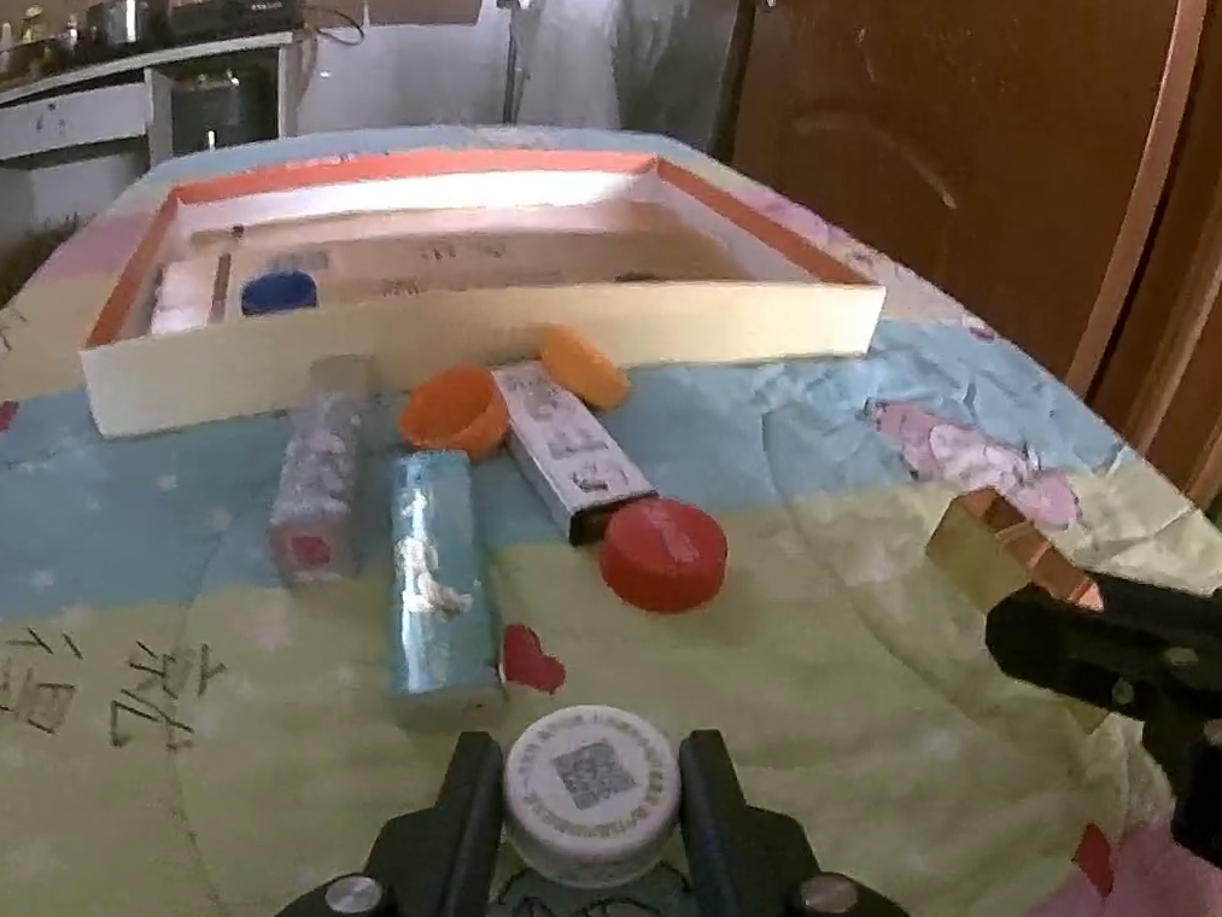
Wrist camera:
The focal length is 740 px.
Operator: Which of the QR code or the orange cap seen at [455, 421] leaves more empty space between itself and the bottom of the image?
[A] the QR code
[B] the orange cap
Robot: B
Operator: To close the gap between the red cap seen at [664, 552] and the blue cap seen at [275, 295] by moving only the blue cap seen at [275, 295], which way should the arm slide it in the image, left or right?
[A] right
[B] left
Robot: A
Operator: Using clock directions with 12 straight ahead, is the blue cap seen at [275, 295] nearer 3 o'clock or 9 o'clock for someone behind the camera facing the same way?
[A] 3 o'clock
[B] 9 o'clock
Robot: B
